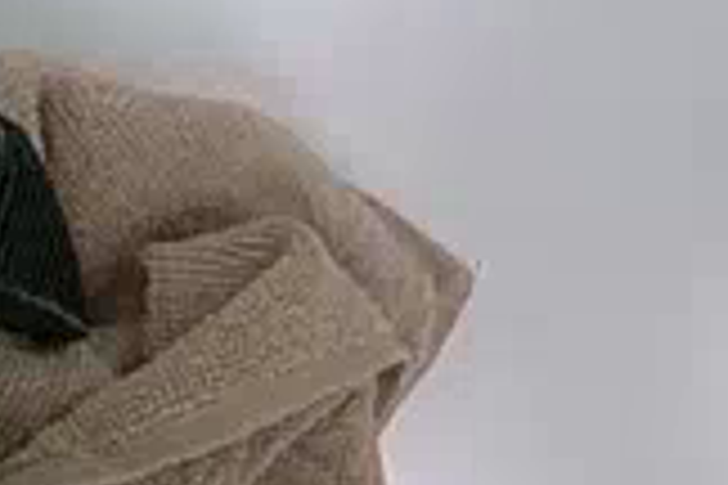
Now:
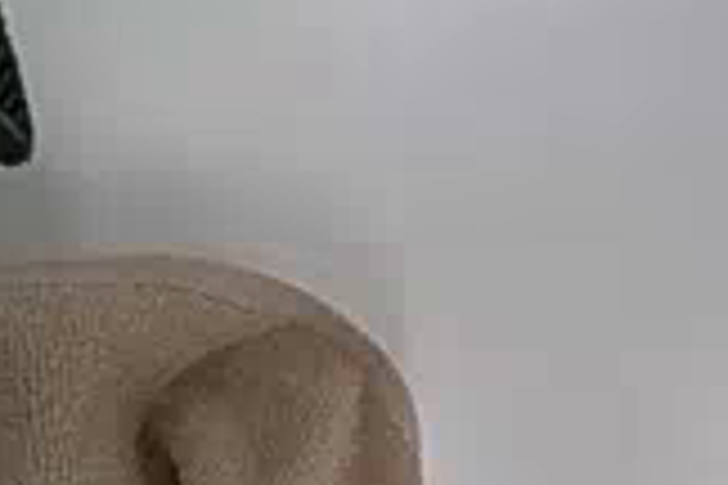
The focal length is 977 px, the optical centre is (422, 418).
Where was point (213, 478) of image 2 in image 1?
moved
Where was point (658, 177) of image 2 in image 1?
out of view
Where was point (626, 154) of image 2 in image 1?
out of view
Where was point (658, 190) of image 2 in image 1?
out of view
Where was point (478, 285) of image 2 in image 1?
out of view
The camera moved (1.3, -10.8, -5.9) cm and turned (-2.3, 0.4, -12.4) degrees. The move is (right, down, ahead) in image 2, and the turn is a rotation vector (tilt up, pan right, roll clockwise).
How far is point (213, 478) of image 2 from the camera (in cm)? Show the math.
Same point in image 1: it moved, so can't triangulate
Estimated depth ≈ 25.1 cm
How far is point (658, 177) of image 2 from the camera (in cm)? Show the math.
Same point in image 1: out of view, so can't triangulate
Estimated depth ≈ 40.0 cm
